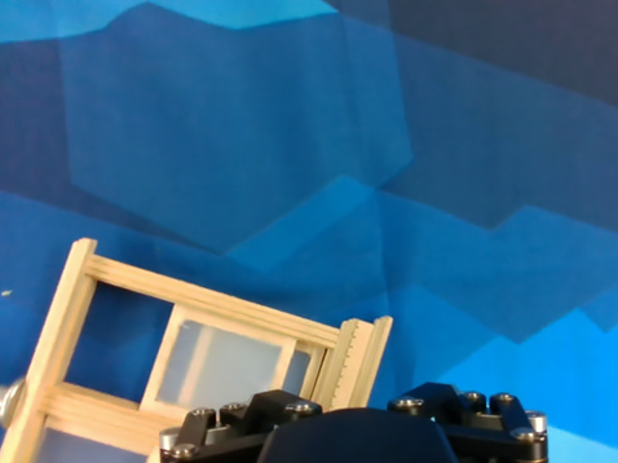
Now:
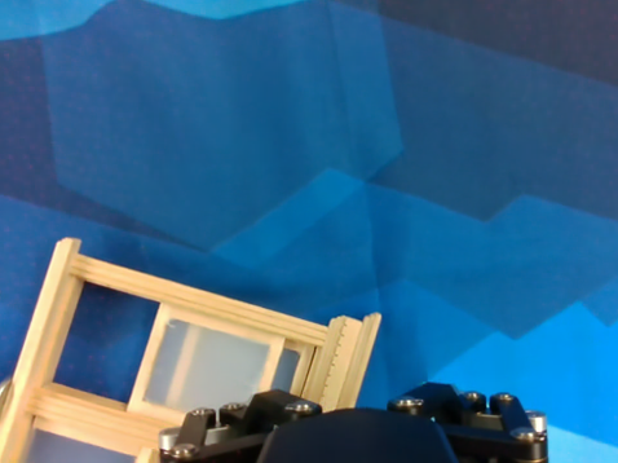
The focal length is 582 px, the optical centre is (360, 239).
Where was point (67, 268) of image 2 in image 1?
[83, 268]
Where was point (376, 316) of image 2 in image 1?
[388, 319]
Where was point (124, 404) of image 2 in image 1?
[137, 403]
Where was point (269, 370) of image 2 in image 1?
[280, 371]
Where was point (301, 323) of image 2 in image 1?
[314, 326]
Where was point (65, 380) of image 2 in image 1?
[77, 380]
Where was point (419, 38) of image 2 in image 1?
[430, 52]
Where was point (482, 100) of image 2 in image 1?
[489, 113]
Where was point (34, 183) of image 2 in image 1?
[49, 183]
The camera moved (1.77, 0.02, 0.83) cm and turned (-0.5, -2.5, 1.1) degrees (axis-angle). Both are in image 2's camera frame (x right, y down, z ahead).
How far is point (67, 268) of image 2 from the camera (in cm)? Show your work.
Same point in image 1: (83, 268)
Lens distortion: small
Without the rotation = (83, 268) rotated by (0.5, 2.5, -1.1) degrees = (114, 267)
Parallax in x = 114 - 67 = 47 px
Pixels from centre = 114 - 360 = -246 px
Depth = (focal length * move right - pixels from centre * move ahead) / parallax = (582 * 1.77 - (-246) * 0.83) / 47 = (1030.14 - (-204.18)) / 47 = 1234.32 / 47 = 26.3 cm
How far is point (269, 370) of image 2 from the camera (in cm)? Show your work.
Same point in image 1: (280, 371)
Lens distortion: small
Without the rotation = (280, 371) rotated by (0.5, 2.5, -1.1) degrees = (308, 366)
Parallax in x = 308 - 269 = 39 px
Pixels from centre = 308 - 360 = -52 px
Depth = (focal length * move right - pixels from centre * move ahead) / parallax = (582 * 1.77 - (-52) * 0.83) / 39 = (1030.14 - (-43.16)) / 39 = 1073.3 / 39 = 27.5 cm
